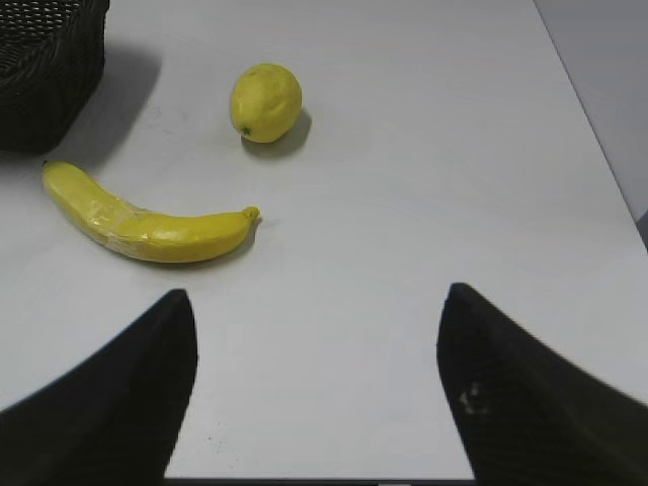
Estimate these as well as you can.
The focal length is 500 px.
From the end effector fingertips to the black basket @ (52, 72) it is 0.37 m.
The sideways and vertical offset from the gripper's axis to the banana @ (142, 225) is 0.13 m left and 0.08 m down.
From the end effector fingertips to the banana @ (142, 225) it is 0.29 m.
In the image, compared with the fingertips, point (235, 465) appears lower.
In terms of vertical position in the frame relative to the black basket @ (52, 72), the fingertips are further down.
